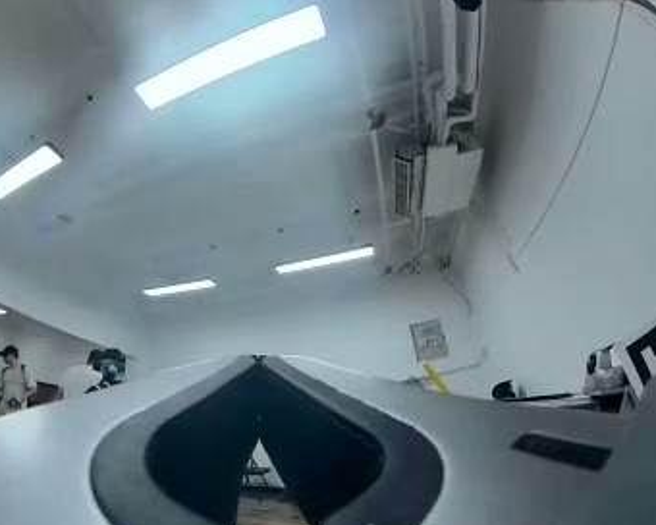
What's the depth to the spot at pixel (404, 321)? Answer in a sentence. Answer: The camera is 4.71m from the spot at pixel (404, 321).
Which of the spot at pixel (130, 257) or the spot at pixel (87, 240) is the shorter distance from the camera? Tell me briefly. Answer: The spot at pixel (87, 240), it seems.
Compute the depth of the spot at pixel (396, 232) in camera coordinates. Tell me briefly. Answer: 4.33m, roughly.
Which lies at a shorter distance from the camera: the spot at pixel (22, 45) or the spot at pixel (282, 209)? Answer in a sentence. Answer: The spot at pixel (22, 45) sits closer.
